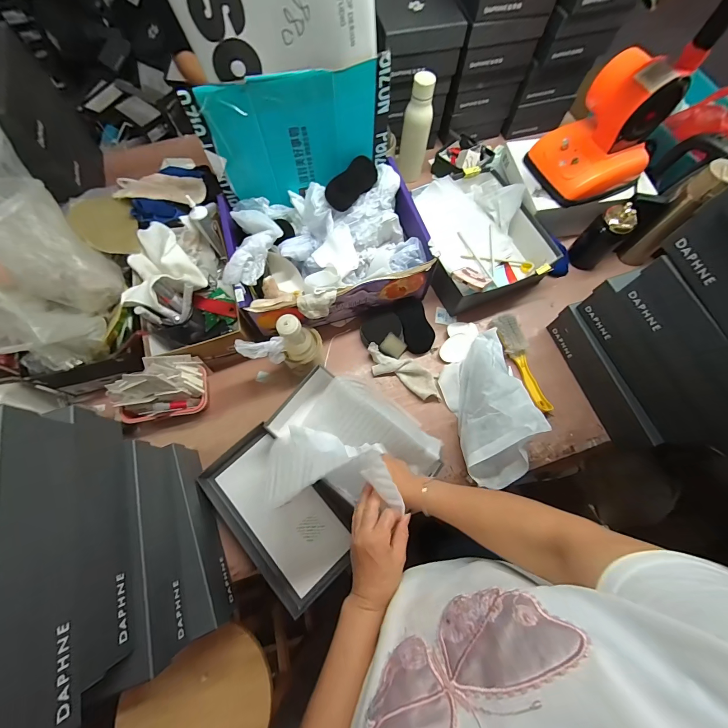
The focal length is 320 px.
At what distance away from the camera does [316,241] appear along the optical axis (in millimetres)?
709

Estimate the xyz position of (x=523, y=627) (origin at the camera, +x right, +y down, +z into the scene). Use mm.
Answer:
(115, 190, 233)

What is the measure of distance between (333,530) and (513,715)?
44.5 cm

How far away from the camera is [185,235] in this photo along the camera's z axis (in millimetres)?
676

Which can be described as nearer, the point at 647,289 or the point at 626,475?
the point at 647,289

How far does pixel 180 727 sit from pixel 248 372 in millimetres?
663

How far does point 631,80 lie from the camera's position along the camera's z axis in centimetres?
59.3

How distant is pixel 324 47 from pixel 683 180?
76.6 cm

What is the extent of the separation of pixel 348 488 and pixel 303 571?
7.00 inches

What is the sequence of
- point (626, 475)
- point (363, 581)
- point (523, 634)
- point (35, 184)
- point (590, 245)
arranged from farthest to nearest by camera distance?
point (626, 475) > point (590, 245) > point (35, 184) > point (363, 581) > point (523, 634)

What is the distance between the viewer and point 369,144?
2.197 ft

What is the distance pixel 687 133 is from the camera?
0.76m

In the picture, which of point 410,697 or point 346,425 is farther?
point 346,425

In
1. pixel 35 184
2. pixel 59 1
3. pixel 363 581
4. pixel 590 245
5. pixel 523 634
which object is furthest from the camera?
pixel 59 1

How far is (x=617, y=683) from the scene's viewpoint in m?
0.18

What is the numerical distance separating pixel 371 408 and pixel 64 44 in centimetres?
273.0

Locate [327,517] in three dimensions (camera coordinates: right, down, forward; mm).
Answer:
(-69, 292, 615)

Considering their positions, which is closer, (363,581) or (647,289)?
(363,581)

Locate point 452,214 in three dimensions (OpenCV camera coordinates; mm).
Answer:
(218, -366, 793)

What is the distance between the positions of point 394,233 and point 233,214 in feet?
1.11

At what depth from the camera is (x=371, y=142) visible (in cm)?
66.8

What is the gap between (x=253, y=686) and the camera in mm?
606

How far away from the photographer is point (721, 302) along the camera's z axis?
417mm
